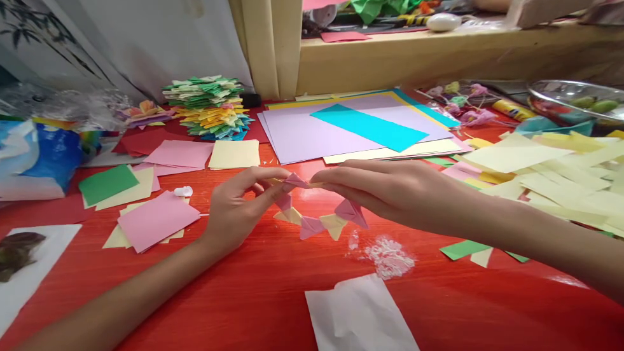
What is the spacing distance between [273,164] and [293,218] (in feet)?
0.449

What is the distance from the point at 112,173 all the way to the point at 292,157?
0.952 ft

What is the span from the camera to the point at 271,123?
1.310ft

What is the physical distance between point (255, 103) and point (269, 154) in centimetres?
21.4

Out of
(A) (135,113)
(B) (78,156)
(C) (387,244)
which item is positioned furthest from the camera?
(A) (135,113)

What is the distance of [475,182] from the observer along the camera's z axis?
0.995 ft

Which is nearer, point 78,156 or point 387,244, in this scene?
point 387,244

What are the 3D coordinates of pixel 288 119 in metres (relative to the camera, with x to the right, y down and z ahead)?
(-0.050, -0.148, 0.409)

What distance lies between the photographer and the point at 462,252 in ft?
0.748

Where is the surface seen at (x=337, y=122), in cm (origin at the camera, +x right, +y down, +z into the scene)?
(4.7, -13.4, 40.4)

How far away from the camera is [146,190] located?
261mm

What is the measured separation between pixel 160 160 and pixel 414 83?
60.0 centimetres

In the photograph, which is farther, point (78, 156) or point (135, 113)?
point (135, 113)

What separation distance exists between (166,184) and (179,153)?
0.256 feet

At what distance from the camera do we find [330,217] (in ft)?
0.666

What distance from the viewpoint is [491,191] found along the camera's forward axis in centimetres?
29.2

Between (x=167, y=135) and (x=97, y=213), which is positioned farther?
(x=167, y=135)

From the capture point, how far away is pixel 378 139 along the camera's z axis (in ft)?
1.202

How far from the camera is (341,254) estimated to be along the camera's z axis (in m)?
0.215

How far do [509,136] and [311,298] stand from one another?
15.87 inches

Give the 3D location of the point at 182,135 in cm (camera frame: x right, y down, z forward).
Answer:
(-24.3, -10.1, 35.4)

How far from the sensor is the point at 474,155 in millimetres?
338

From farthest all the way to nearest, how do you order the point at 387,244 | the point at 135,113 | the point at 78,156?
the point at 135,113 > the point at 78,156 > the point at 387,244
